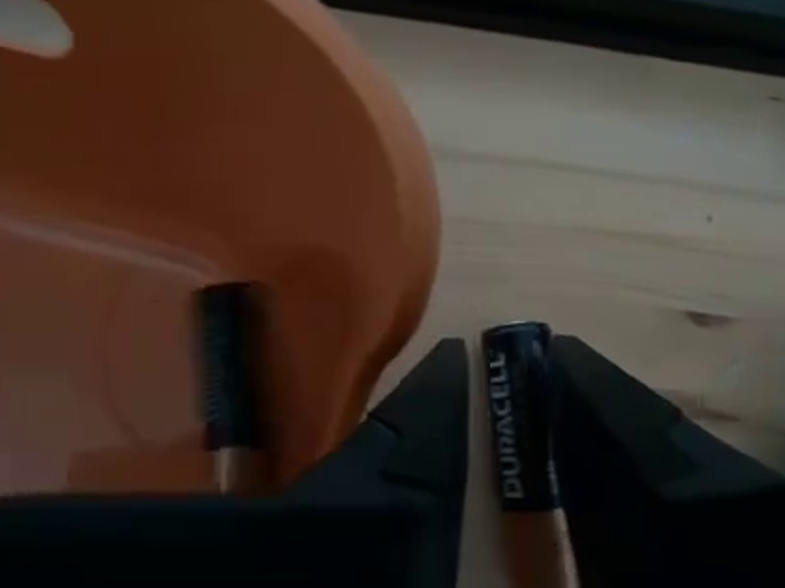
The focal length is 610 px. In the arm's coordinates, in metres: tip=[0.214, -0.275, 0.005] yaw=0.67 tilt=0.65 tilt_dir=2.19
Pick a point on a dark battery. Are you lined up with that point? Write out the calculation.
Dark battery: at (515, 419)
Where the gripper would land if lowered vertically: (487, 360)
Error right in the picture ≈ 0.006 m
Error up in the picture ≈ -0.011 m
Picture right, in the arm's axes = (cos(yaw), sin(yaw)) = (cos(0.67), sin(0.67)) = (0.784, 0.621)
Picture up, in the arm's axes = (-sin(yaw), cos(yaw)) = (-0.621, 0.784)
Move = error right × picture right + error up × picture up = 0.006 × (0.784, 0.621) + (-0.011) × (-0.621, 0.784) = (0.012, -0.005) m
Target = tip + move = (0.214, -0.275) + (0.012, -0.005) = (0.226, -0.280) m
Distance to move = √(0.012² + (-0.005)²) = 0.013 m
Lined up (within 0.02 m)? 0.013 < 0.02, so yes
